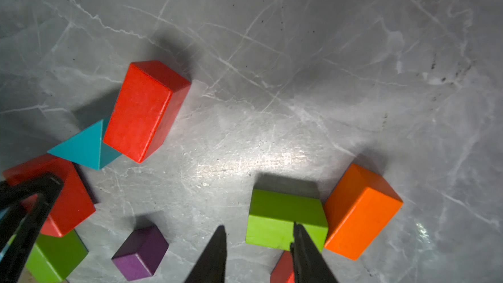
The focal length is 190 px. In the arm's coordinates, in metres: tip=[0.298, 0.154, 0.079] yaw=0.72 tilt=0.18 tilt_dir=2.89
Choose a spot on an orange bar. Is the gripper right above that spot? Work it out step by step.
Orange bar: at (360, 211)
Spot straight below the gripper: (260, 163)
Offset right in the picture ≈ 0.073 m
Offset up in the picture ≈ -0.017 m
Picture right, in the arm's axes = (cos(yaw), sin(yaw)) = (cos(0.72), sin(0.72)) = (0.752, 0.659)
Picture up, in the arm's axes = (-sin(yaw), cos(yaw)) = (-0.659, 0.752)
Move = offset right × picture right + offset up × picture up = 0.073 × (0.752, 0.659) + (-0.017) × (-0.659, 0.752) = (0.066, 0.035) m
Goal = tip + move = (0.298, 0.154) + (0.066, 0.035) = (0.364, 0.189) m
Distance to move = √(0.066² + 0.035²) = 0.075 m
Lined up (within 0.02 m)? 0.075 ≥ 0.02, so no
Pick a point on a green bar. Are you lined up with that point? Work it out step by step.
Green bar: at (283, 208)
Spot straight below the gripper: (260, 163)
Offset right in the picture ≈ 0.020 m
Offset up in the picture ≈ -0.028 m
Picture right, in the arm's axes = (cos(yaw), sin(yaw)) = (cos(0.72), sin(0.72)) = (0.752, 0.659)
Picture up, in the arm's axes = (-sin(yaw), cos(yaw)) = (-0.659, 0.752)
Move = offset right × picture right + offset up × picture up = 0.020 × (0.752, 0.659) + (-0.028) × (-0.659, 0.752) = (0.033, -0.008) m
Goal = tip + move = (0.298, 0.154) + (0.033, -0.008) = (0.331, 0.146) m
Distance to move = √(0.033² + (-0.008)²) = 0.034 m
Lined up (within 0.02 m)? 0.034 ≥ 0.02, so no
